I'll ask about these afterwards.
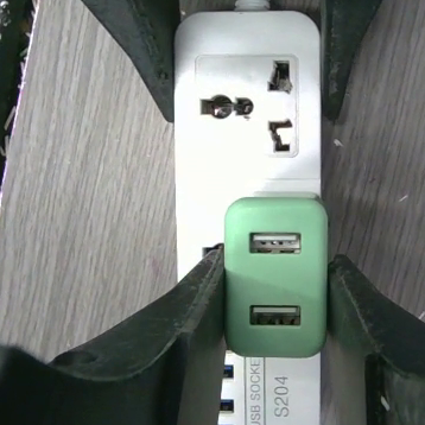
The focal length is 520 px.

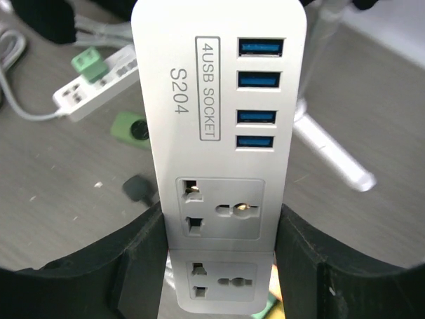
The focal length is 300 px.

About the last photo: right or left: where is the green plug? left
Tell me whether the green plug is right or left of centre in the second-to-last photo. right
